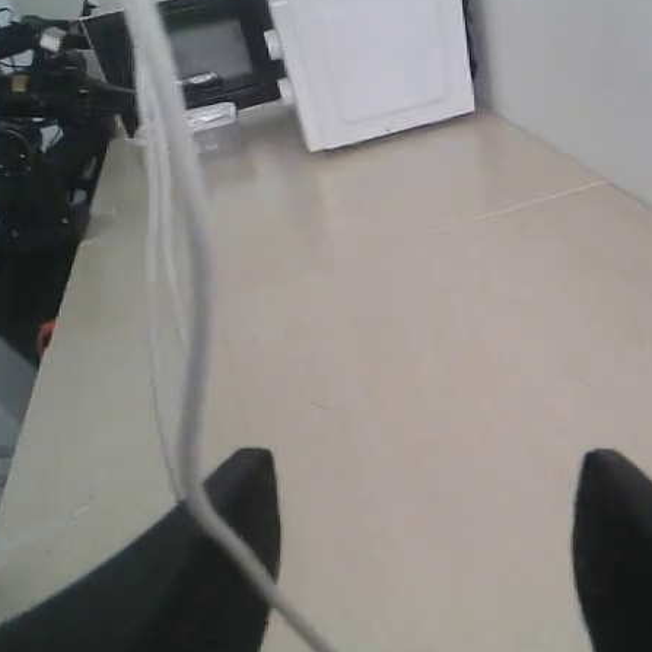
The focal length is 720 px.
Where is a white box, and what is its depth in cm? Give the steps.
Position in the image: (377, 53)
Opposite edges: (284, 67), (467, 42)
Size in the image = sqrt((467 - 284)^2 + (67 - 42)^2) = 185 px
Real size: about 31.3 cm
Distance = focal length * real size / size in the image = 720 * 31.3 / 185 = 121.8 cm
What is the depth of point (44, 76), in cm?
100.0
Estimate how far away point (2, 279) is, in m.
1.189
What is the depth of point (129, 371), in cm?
74.0
